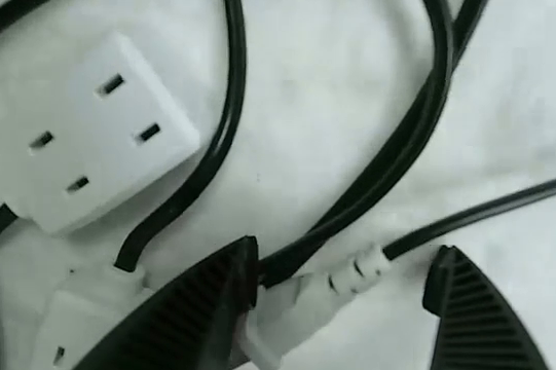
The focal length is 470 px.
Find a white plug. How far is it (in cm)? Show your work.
Pixel: (113, 131)
Opposite edges: (50, 97), (126, 198)
Span in the image = √((126 − 50)² + (198 − 97)²) = 126 px
Physical span ≈ 2.7 cm
Distance from the camera = focal length × physical span / span in the image = 470 × 2.7 / 126 = 10.1 cm
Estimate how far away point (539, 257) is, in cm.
12.0
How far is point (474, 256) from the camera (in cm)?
12.2
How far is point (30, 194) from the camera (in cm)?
11.1
